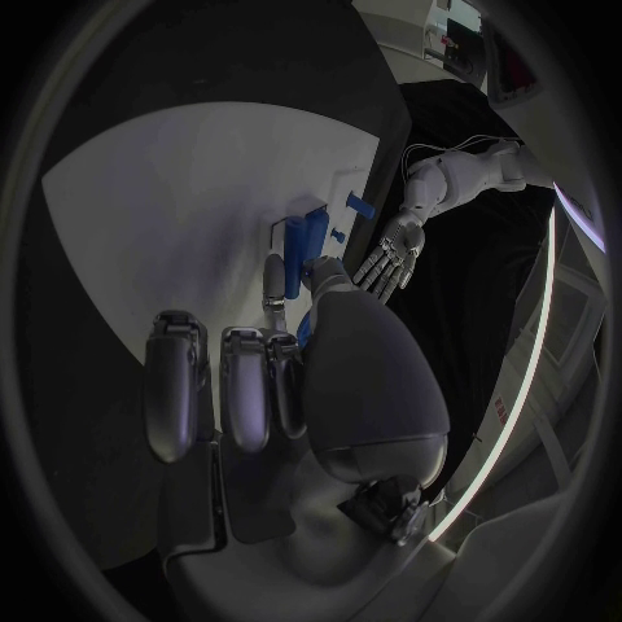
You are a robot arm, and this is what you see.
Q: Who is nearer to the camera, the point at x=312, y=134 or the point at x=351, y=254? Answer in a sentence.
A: In this photo, of the point at x=312, y=134 and the point at x=351, y=254, the one closer to the camera is the point at x=312, y=134.
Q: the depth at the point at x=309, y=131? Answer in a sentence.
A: From the viewpoint of this photo, the point at x=309, y=131 is 12.0 cm away.
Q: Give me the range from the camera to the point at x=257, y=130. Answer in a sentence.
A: The point at x=257, y=130 lies at roughly 8.4 cm from the camera.
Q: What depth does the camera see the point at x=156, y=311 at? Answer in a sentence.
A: Looking through the camera, the point at x=156, y=311 is about 8.3 cm away.
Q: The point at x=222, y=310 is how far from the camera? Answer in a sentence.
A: In camera coordinates, the point at x=222, y=310 has a depth of 14.0 cm.
